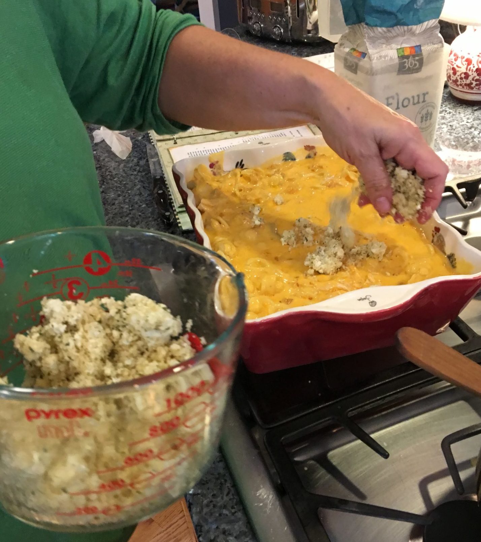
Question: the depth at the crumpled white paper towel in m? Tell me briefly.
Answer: Looks like 1.30 meters.

